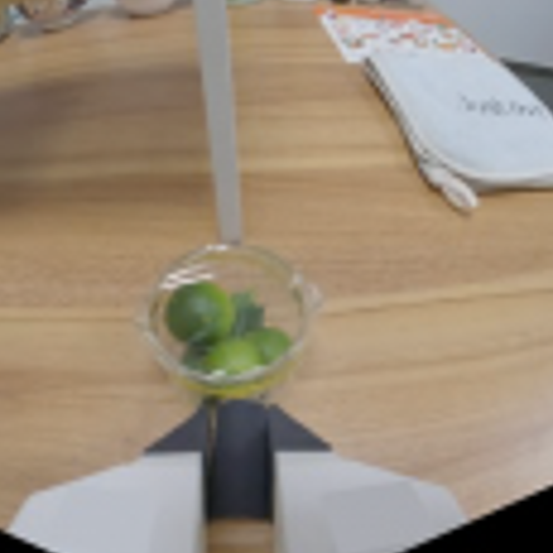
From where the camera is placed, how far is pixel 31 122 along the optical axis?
31.3cm

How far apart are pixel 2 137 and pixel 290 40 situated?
1.048 feet

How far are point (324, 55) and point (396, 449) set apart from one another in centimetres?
37.7

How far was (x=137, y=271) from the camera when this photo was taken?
22.3cm

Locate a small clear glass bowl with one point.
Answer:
(238, 324)

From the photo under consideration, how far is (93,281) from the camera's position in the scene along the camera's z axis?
21.8 centimetres

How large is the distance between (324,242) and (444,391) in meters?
0.108

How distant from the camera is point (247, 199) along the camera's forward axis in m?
0.259

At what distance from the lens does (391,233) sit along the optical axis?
24.6 cm

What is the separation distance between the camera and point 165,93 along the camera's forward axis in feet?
1.110

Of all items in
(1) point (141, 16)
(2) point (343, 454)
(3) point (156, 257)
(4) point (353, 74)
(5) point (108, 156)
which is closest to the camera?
(2) point (343, 454)

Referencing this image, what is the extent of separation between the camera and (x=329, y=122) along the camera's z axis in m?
0.314

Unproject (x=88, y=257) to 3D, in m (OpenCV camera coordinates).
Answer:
(-0.108, -0.009, 0.228)

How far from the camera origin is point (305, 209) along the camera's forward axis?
25.6cm

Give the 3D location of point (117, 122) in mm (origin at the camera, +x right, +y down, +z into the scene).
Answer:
(-129, -124, 310)

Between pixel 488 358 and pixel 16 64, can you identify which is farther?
pixel 16 64

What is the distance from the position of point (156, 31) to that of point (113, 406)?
0.449m

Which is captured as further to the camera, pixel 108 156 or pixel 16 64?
pixel 16 64
